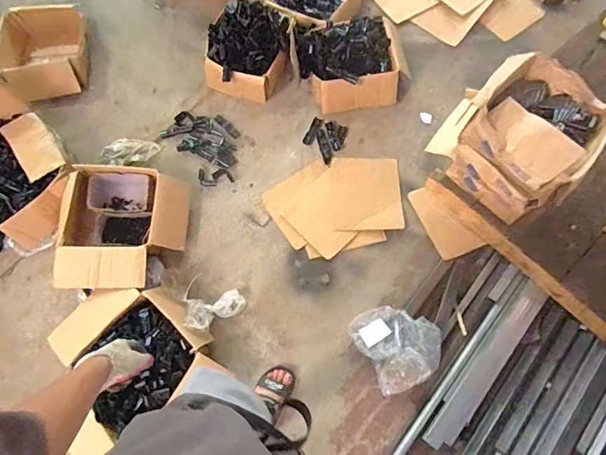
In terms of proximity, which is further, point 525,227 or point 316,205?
point 316,205

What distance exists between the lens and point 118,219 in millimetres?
1536

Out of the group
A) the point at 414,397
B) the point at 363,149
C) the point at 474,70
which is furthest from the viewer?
the point at 474,70

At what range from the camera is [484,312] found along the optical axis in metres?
1.43

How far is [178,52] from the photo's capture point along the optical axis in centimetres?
187.4

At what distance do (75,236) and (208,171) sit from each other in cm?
54.8

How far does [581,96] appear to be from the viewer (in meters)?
1.25

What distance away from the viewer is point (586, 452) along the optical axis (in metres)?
1.26

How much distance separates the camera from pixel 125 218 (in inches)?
60.14

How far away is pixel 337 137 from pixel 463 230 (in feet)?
2.00

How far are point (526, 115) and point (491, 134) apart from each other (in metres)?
0.11

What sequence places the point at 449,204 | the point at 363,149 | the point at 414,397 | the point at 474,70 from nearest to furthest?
1. the point at 414,397
2. the point at 449,204
3. the point at 363,149
4. the point at 474,70

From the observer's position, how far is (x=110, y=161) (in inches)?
62.75

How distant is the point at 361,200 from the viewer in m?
1.60

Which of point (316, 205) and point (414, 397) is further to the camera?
point (316, 205)

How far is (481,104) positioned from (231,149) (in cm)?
94.2

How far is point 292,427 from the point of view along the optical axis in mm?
1361

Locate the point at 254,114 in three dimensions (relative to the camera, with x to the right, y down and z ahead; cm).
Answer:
(-20.2, -47.0, 169.9)

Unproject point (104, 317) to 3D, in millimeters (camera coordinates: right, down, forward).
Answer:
(-668, 302, 1362)

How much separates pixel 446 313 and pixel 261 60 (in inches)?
46.94

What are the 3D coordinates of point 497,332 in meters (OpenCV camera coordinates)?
(0.654, 0.354, 1.399)

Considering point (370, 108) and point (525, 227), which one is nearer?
point (525, 227)

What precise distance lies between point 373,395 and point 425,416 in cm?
17.2
